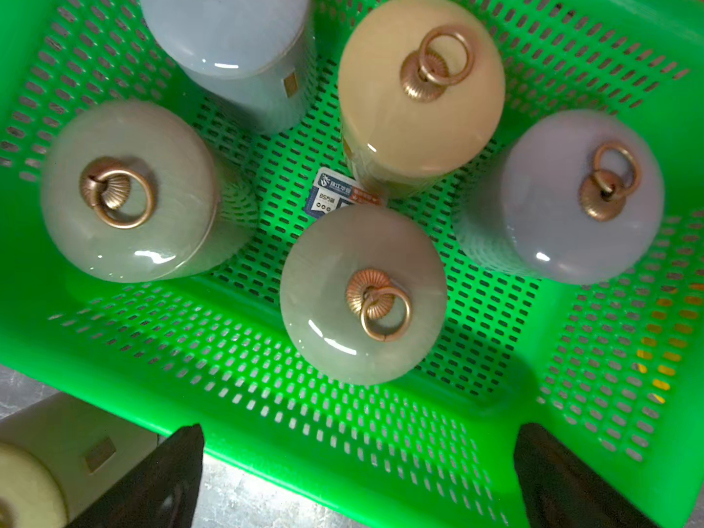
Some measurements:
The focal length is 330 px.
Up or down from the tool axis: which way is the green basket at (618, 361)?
down
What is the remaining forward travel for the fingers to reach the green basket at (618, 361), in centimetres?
8.5 centimetres
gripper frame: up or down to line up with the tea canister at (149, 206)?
up
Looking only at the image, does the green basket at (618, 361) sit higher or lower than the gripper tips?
higher
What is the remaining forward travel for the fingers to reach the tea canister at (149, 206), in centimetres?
7.3 centimetres
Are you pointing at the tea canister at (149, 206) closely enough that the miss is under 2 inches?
no
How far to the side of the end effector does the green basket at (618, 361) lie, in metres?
0.153 metres to the right
